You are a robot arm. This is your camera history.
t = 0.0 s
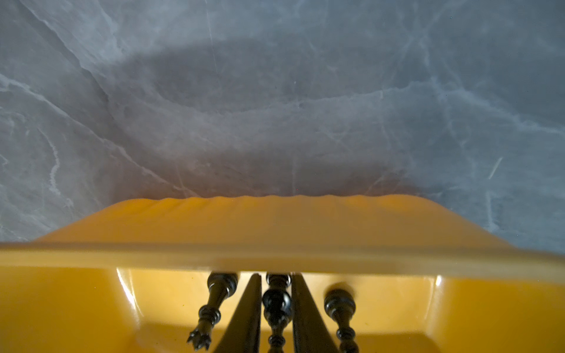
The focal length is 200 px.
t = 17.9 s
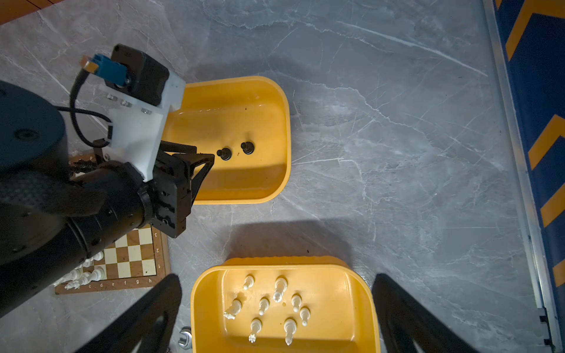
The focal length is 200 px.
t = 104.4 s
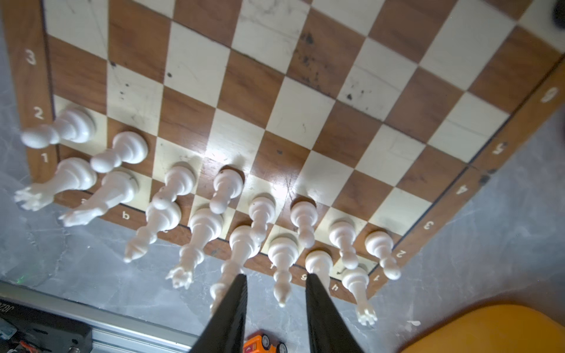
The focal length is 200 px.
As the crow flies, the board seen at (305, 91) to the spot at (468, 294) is 0.213 meters.
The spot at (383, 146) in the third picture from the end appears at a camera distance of 0.105 meters.
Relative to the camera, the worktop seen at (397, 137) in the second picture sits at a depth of 0.301 meters.
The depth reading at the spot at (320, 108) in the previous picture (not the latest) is 0.322 meters.
